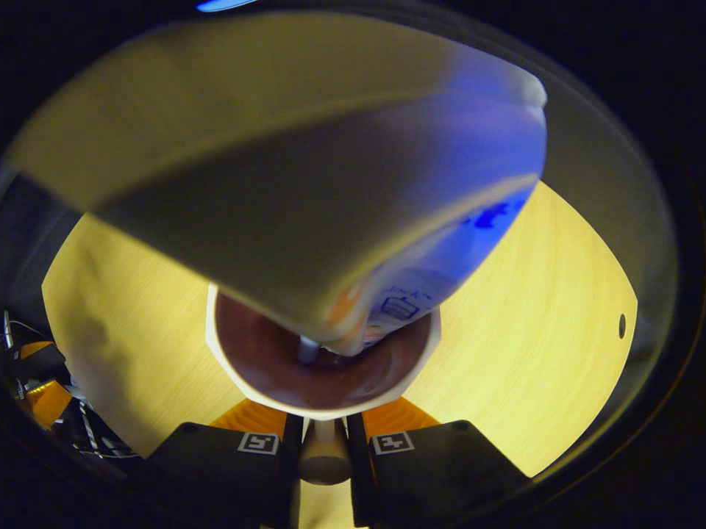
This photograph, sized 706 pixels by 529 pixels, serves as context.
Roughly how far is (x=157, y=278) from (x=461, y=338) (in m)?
0.310

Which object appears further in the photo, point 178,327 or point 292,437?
point 178,327

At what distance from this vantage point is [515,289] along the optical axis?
0.208 metres

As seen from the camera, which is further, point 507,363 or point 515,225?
point 515,225

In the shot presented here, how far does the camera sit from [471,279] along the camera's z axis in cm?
21.2

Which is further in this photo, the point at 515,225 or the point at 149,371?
the point at 515,225

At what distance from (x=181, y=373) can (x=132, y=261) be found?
16.4 cm

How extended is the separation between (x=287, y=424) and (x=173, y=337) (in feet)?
0.590

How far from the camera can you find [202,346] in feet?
0.575

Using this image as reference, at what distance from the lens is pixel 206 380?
0.163 metres

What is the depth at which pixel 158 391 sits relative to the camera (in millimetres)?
147

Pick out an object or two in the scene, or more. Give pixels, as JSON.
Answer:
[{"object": "cup", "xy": [263, 392]}, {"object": "toothbrush", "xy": [307, 351]}, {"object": "toothpaste", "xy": [307, 212]}]

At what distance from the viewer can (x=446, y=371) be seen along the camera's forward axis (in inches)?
7.00

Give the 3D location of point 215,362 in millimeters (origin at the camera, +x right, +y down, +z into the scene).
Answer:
(-123, 102, 172)

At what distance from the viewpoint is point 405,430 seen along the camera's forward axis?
0.064m

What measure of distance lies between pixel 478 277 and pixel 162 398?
0.357m

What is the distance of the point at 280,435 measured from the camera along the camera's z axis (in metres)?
0.061

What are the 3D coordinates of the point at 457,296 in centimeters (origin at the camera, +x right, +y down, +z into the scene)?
(9.8, 3.3, 20.6)
